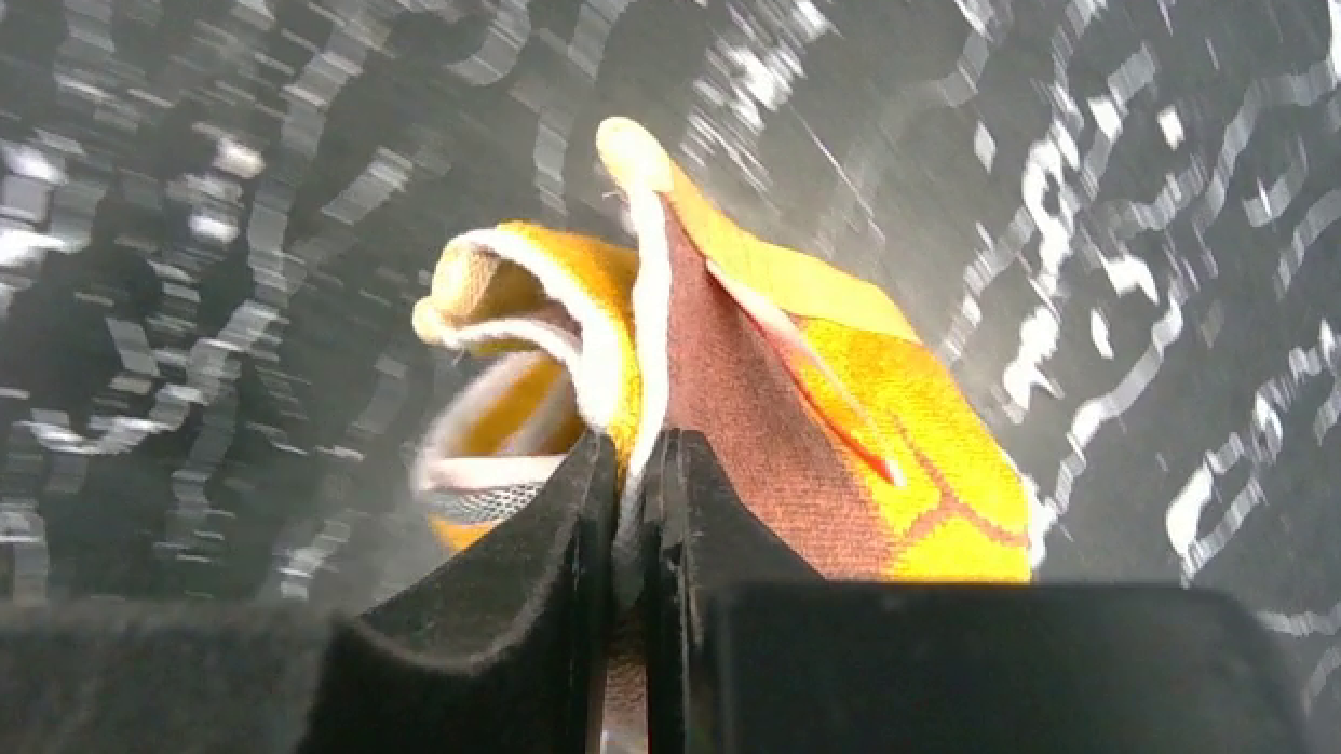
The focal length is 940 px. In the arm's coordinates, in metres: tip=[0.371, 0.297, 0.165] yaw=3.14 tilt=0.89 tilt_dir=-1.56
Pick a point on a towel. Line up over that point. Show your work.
Towel: at (702, 331)
Spot straight below the gripper: (660, 400)
Offset right in the picture ≈ 0.011 m
Offset up in the picture ≈ 0.019 m
Picture right, in the arm's axes = (cos(yaw), sin(yaw)) = (cos(3.14), sin(3.14)) = (-1.000, 0.002)
Picture up, in the arm's axes = (-sin(yaw), cos(yaw)) = (-0.002, -1.000)
Move = offset right * picture right + offset up * picture up = 0.011 * (-1.000, 0.002) + 0.019 * (-0.002, -1.000) = (-0.011, -0.019) m
Target = tip + move = (0.371, 0.297) + (-0.011, -0.019) = (0.360, 0.278) m
Length of the move = sqrt((-0.011)^2 + (-0.019)^2) = 0.022 m
Lined up to begin with (within 0.02 m)? 0.022 >= 0.02, so no
